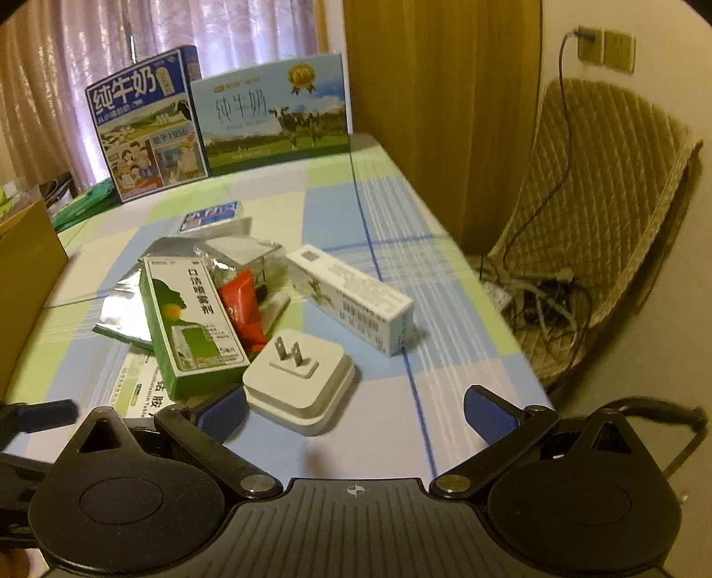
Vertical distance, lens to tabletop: 7.9 in
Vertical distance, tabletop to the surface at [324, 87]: 5.5 in
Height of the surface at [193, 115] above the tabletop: 5.5 in
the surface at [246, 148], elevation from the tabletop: 1.9 in
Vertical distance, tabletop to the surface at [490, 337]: 0.0 in
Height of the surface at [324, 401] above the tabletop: 0.8 in
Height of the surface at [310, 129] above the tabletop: 2.5 in
